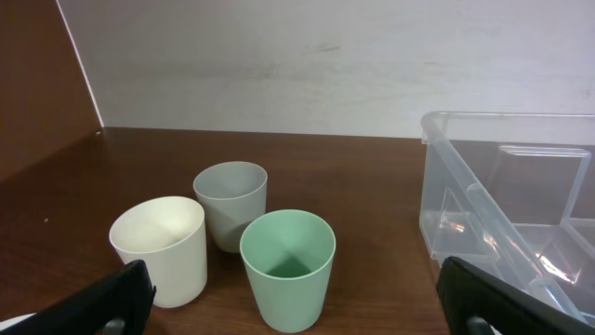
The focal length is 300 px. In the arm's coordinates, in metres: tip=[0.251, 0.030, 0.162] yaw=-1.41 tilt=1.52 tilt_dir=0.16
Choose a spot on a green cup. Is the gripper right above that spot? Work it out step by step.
Green cup: pixel (288, 243)
Where the gripper would land: below the image
Gap right in the image ≈ -0.010 m
Gap up in the image ≈ 0.150 m
Image right, in the arm's axes = (cos(yaw), sin(yaw)) = (cos(-1.41), sin(-1.41)) = (0.160, -0.987)
Image up, in the arm's axes = (-sin(yaw), cos(yaw)) = (0.987, 0.160)
Move = gap right × image right + gap up × image up = -0.010 × (0.160, -0.987) + 0.150 × (0.987, 0.160) = (0.146, 0.034) m
Goal = tip + move = (0.251, 0.030) + (0.146, 0.034) = (0.397, 0.064) m
Distance to move = √(0.146² + 0.034²) = 0.150 m
Lined up (within 0.02 m)? 0.150 ≥ 0.02, so no
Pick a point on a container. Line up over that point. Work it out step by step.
Container: pixel (540, 195)
Where the gripper would land: below the image
Gap right in the image ≈ 0.282 m
Gap up in the image ≈ 0.225 m
Image right, in the arm's axes = (cos(yaw), sin(yaw)) = (cos(-1.41), sin(-1.41)) = (0.160, -0.987)
Image up, in the arm's axes = (-sin(yaw), cos(yaw)) = (0.987, 0.160)
Move = gap right × image right + gap up × image up = 0.282 × (0.160, -0.987) + 0.225 × (0.987, 0.160) = (0.267, -0.242) m
Goal = tip + move = (0.251, 0.030) + (0.267, -0.242) = (0.518, -0.212) m
Distance to move = √(0.267² + (-0.242)²) = 0.360 m
Lined up before moving (within 0.02 m)? 0.360 ≥ 0.02, so no
